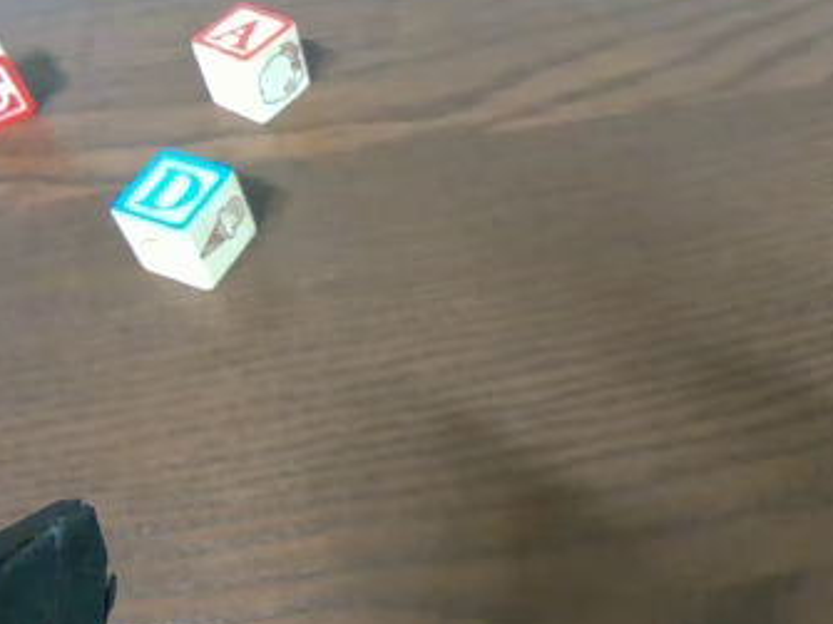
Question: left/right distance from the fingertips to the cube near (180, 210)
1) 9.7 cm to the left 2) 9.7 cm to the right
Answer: 1

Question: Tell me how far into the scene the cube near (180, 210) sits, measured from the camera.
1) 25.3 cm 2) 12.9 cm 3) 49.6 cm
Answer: 1

